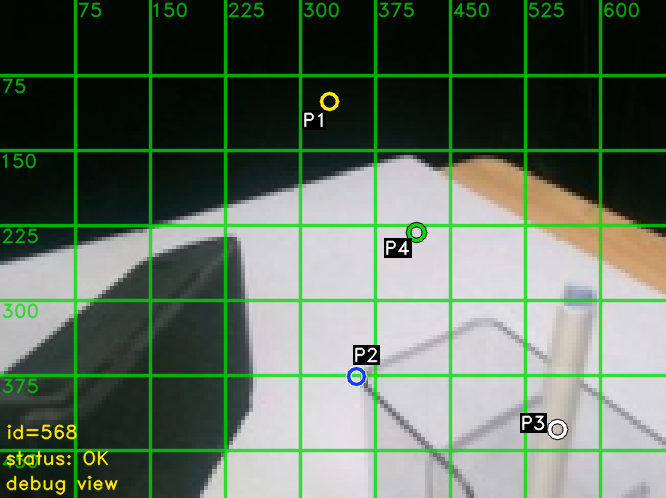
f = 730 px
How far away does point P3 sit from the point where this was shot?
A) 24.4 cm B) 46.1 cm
A

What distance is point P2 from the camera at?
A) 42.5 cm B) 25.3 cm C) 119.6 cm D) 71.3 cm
A

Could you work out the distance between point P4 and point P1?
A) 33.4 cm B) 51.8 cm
B

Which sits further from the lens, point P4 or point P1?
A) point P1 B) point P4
A

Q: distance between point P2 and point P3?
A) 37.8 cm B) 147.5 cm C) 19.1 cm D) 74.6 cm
C

